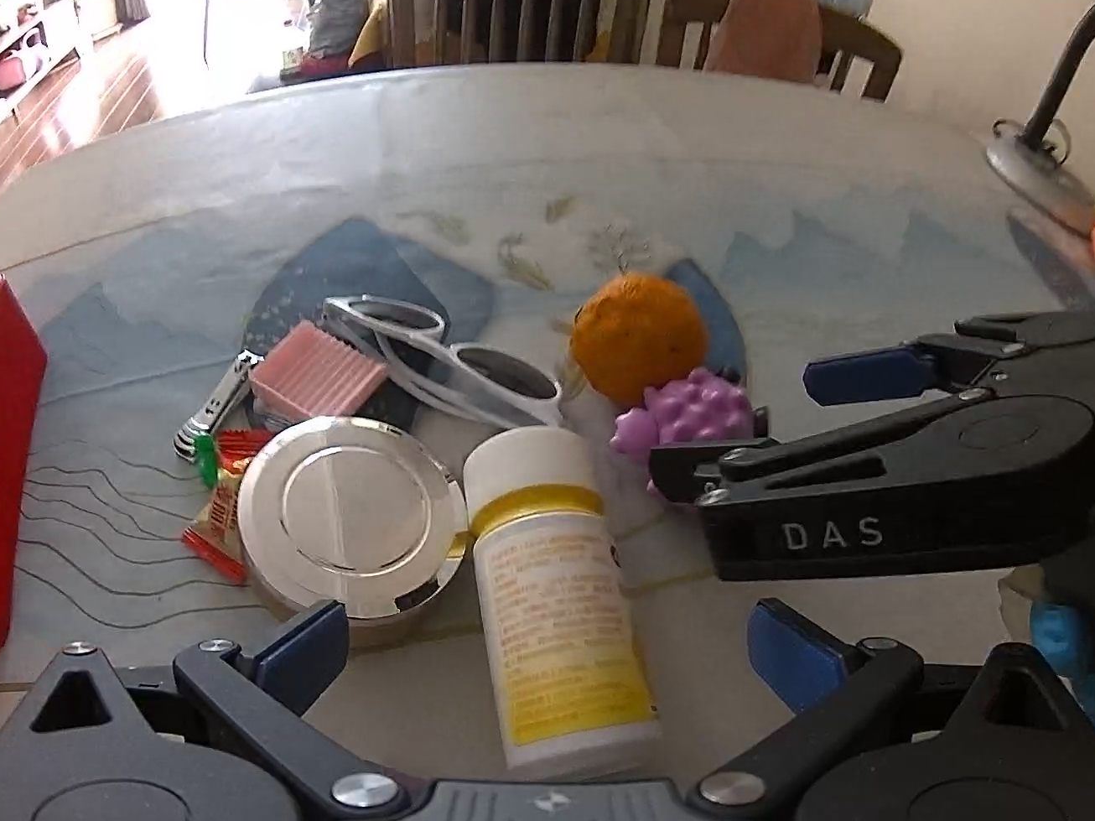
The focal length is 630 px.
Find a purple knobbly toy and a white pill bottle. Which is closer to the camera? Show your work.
Purple knobbly toy: at (690, 417), depth ≈ 21.3 cm
White pill bottle: at (561, 600), depth ≈ 17.0 cm
Comparison: 17.0 < 21.3
Closer to the camera: white pill bottle
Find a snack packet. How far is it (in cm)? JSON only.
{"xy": [218, 517], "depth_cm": 20.5}
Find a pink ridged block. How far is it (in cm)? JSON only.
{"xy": [318, 381], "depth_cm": 23.2}
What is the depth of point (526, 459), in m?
0.196
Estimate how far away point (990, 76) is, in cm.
67.9
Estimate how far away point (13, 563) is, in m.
0.194
